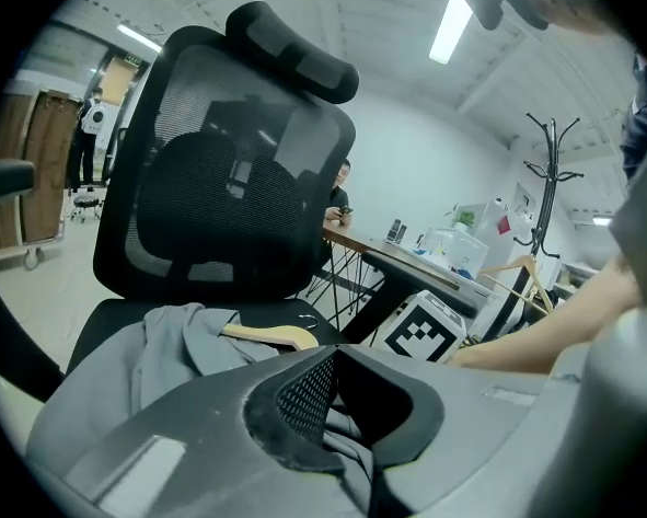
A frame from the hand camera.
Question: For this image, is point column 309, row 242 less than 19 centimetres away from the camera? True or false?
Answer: False

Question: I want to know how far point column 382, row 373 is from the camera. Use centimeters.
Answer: 6.6

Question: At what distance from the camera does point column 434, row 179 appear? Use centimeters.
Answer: 150.3

